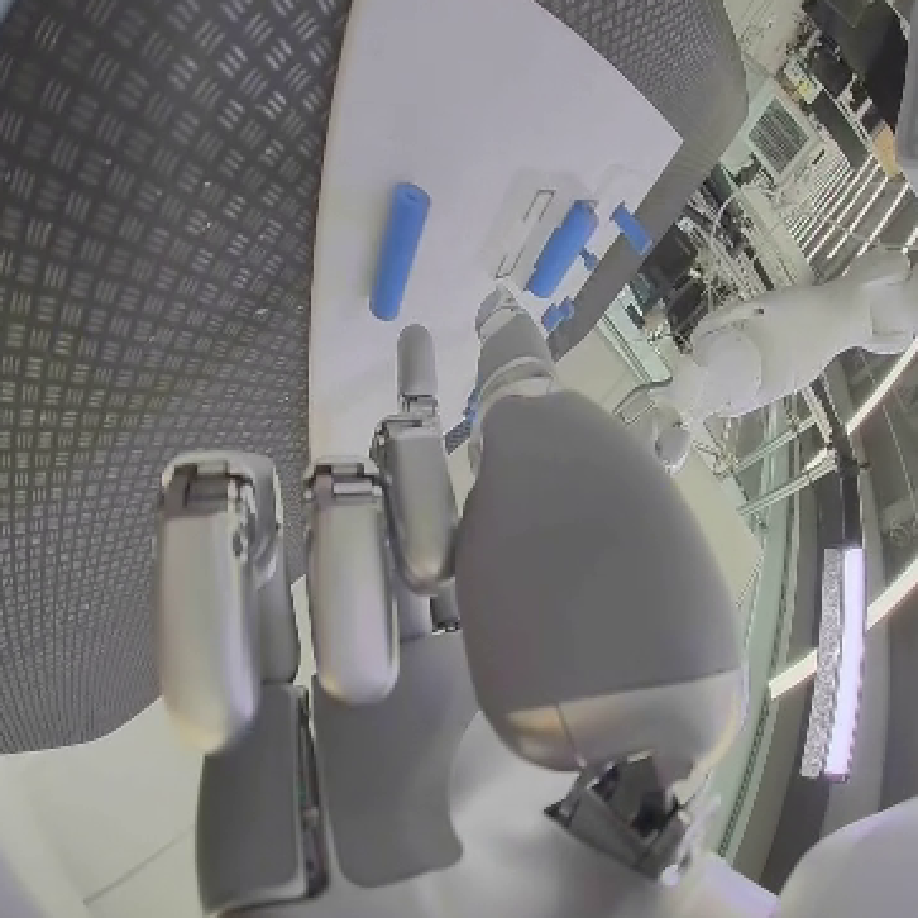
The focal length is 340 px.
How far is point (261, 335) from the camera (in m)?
0.122
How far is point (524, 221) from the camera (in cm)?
18.6
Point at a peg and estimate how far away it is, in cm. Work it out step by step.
Pixel: (398, 246)
Opposite edges: (384, 320), (413, 184)
Size in pixels = sqrt((413 - 384)**2 + (320 - 184)**2) = 139 px
True size ~ 5.1 cm
Distance from the camera = focal length * true size / size in pixels = 340 * 5.1 / 139 = 12.5 cm
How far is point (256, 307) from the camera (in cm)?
11.2
